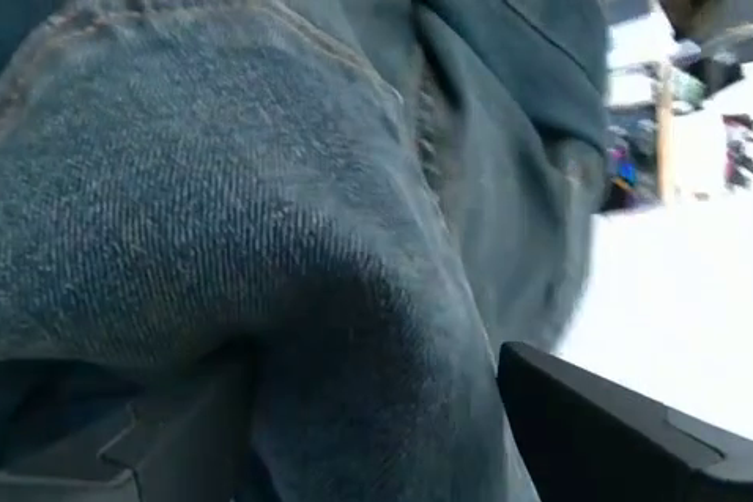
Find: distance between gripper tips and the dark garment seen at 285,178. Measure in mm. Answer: Around 47 mm, I'd say.
